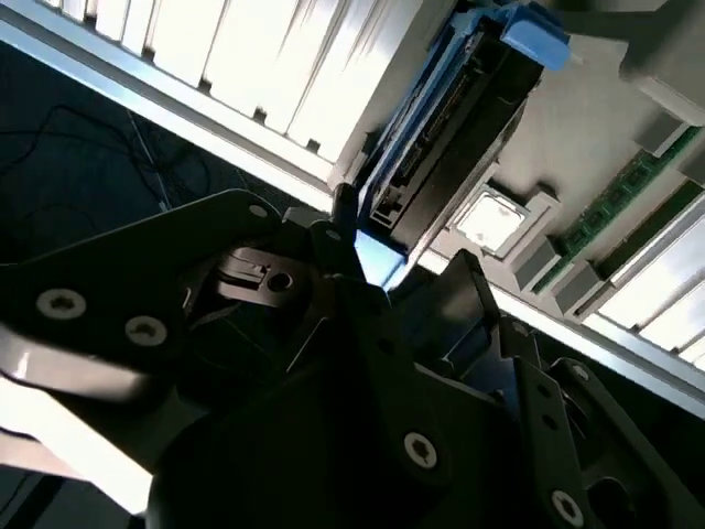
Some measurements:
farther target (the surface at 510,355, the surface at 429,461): The surface at 510,355.
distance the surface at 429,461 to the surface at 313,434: 18 millimeters.
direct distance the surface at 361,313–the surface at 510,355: 44 millimeters.
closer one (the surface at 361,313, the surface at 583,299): The surface at 361,313.
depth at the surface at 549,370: 114 millimeters.
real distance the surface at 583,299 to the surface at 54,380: 319 millimeters.
